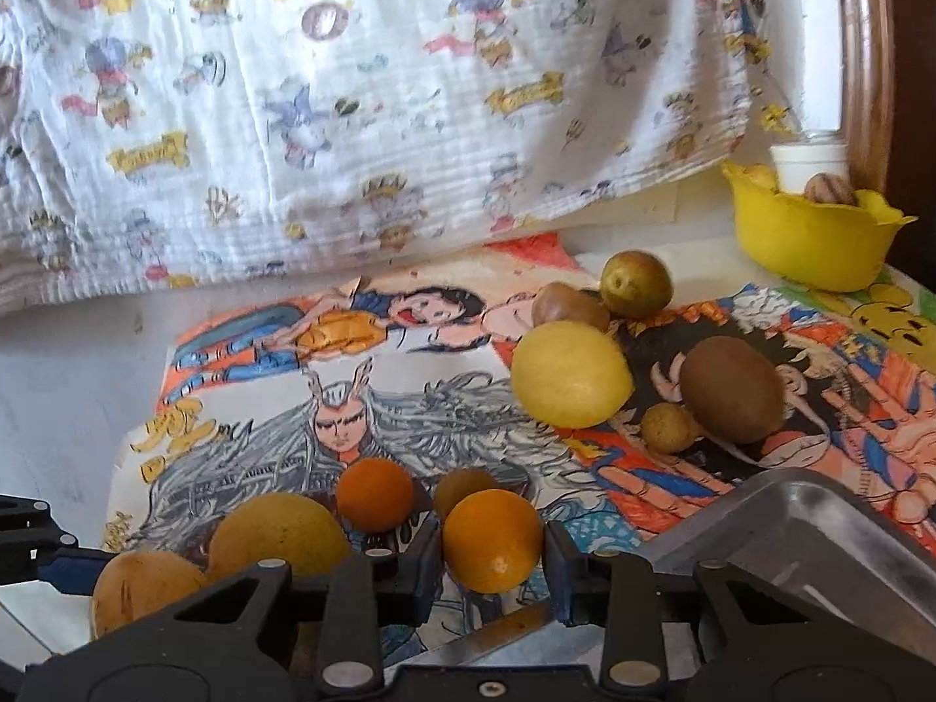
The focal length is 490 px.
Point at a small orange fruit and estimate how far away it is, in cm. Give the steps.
Pixel: (492, 532)
Edge pixels: (493, 489), (493, 592)
Size in the image = 592 - 489 = 103 px
Real size ~ 3.0 cm
Depth = focal length * real size / size in the image = 490 * 3.0 / 103 = 14.3 cm
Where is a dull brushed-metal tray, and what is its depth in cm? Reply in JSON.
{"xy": [794, 526], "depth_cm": 18.7}
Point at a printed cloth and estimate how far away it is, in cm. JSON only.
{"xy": [186, 125], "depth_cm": 26.4}
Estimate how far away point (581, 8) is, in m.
0.29
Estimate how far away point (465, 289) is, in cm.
41.2
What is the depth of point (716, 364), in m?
0.23
